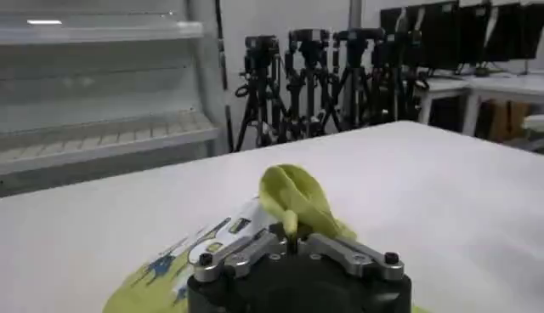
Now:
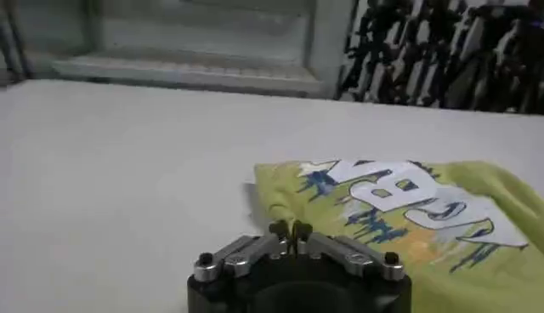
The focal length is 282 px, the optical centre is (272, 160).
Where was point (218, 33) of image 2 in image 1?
[106, 98]
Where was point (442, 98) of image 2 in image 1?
[333, 111]
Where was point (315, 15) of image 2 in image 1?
[200, 64]
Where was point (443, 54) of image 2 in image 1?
[323, 75]
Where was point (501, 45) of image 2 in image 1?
[365, 59]
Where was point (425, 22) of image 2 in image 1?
[297, 53]
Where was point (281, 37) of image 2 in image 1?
[174, 89]
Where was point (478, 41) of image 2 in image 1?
[346, 59]
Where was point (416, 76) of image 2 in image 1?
[305, 98]
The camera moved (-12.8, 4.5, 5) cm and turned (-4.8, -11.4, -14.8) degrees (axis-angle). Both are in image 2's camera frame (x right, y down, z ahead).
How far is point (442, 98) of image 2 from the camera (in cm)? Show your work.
Match in image 1: (333, 111)
Lens distortion: small
Without the rotation = (333, 111) rotated by (4.8, 11.4, 14.8) degrees = (411, 109)
Parallax in x = 411 − 442 = -31 px
Pixels from centre = 411 − 272 = 139 px
Depth = (focal length × move right − pixels from centre × move ahead) / parallax = (282 × (-12.8) − 139 × 5) / (-31) = (-3609.6 − 695) / (-31) = -4304.6 / (-31) = 138.9 cm
